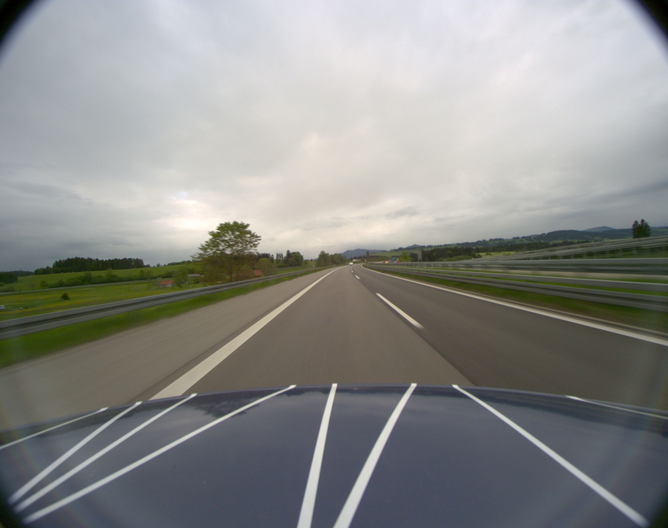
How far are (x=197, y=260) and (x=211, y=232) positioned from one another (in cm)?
370

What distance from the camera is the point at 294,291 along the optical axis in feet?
48.3

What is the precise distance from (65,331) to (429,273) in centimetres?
1794

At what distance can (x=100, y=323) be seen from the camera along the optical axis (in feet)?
17.8

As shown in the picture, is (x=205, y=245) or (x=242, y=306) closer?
(x=242, y=306)

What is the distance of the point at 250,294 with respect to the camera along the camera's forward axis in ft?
45.9

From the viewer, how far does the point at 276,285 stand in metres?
19.3

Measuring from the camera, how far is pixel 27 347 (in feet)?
15.0

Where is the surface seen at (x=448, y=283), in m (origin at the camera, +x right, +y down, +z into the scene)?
(6.75, 0.99, 13.94)

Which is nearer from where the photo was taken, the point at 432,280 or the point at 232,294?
the point at 232,294

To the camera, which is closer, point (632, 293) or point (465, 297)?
point (632, 293)

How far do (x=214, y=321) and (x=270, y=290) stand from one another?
823 cm

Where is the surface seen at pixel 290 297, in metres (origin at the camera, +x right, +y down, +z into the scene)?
(-2.24, 1.56, 11.79)

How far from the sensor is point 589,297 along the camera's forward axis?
6.04 m

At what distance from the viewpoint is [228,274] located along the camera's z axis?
992 inches

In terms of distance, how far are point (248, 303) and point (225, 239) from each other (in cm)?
1775

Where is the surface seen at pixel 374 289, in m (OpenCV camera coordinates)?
(2.33, 1.37, 14.00)

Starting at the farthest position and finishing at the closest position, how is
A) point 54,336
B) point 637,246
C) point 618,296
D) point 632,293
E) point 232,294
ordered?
point 637,246 > point 232,294 > point 618,296 > point 632,293 > point 54,336

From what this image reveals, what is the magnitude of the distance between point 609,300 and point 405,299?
5840mm

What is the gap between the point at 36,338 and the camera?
4.29 m

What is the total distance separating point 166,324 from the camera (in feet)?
23.3

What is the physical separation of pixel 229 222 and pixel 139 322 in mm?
22509

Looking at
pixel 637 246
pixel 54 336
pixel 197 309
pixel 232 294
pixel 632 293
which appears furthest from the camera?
pixel 637 246
